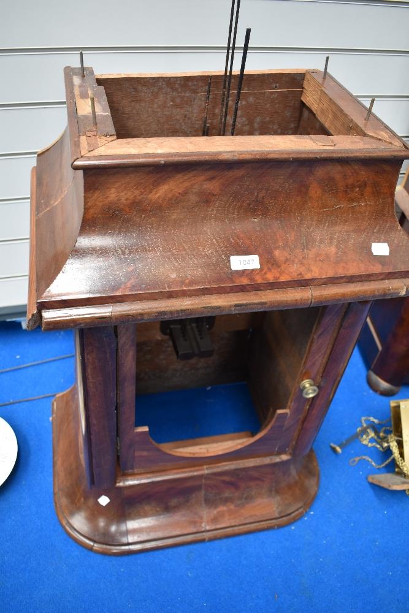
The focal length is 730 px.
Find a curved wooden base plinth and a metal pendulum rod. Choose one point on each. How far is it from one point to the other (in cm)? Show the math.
Curved wooden base plinth: pixel (172, 498), depth ~ 125.2 cm
Metal pendulum rod: pixel (241, 79), depth ~ 104.0 cm
Gap across the image ~ 65.7 cm
Depth gap = 125.2 - 104.0 = 21.2 cm
Straight-line distance = sqrt(gap across the image**2 + depth gap**2) = sqrt(65.7**2 + 21.2**2) = 69.0 cm
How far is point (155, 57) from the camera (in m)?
1.350
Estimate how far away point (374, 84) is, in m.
1.498
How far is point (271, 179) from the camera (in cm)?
93.3
